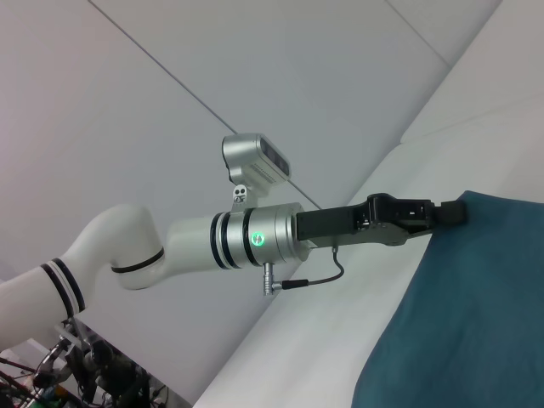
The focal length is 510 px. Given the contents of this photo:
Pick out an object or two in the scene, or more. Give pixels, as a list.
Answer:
- shirt [476, 314]

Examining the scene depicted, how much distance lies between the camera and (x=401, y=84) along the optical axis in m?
1.009

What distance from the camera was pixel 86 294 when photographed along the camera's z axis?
1.656 feet

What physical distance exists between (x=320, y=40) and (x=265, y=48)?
109 millimetres

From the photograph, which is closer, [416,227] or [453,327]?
[453,327]

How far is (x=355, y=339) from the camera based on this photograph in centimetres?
56.2

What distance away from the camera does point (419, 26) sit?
40.34 inches

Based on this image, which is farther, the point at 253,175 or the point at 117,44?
the point at 117,44

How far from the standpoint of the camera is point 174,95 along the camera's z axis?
891 mm

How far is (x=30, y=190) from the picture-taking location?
824 millimetres

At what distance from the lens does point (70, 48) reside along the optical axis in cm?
84.4

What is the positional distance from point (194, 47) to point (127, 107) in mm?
159

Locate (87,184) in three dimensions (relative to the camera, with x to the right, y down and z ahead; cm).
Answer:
(-31.1, -3.7, 84.8)

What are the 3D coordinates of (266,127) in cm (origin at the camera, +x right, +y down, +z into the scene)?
(-1.9, -14.3, 93.3)

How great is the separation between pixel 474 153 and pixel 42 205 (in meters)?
0.650

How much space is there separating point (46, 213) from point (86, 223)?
6.1 cm

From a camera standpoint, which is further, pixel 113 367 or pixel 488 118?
pixel 113 367

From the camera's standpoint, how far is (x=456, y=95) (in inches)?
34.46
